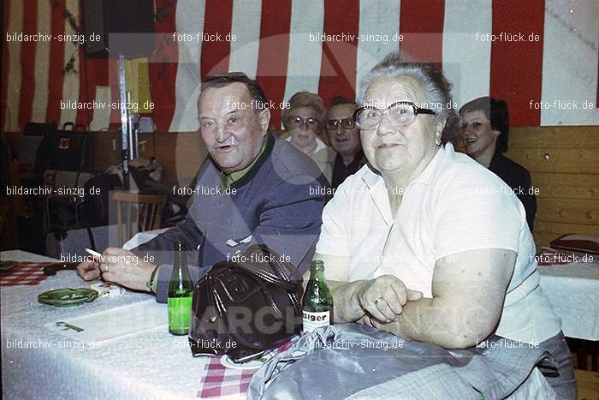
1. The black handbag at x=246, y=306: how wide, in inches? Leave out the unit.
9.7
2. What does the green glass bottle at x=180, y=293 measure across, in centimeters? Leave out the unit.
4.9
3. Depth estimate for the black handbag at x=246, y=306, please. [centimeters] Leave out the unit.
147.2
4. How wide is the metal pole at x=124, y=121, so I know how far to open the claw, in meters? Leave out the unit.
0.031
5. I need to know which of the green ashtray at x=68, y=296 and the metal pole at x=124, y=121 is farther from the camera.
metal pole
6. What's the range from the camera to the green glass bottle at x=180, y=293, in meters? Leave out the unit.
1.658
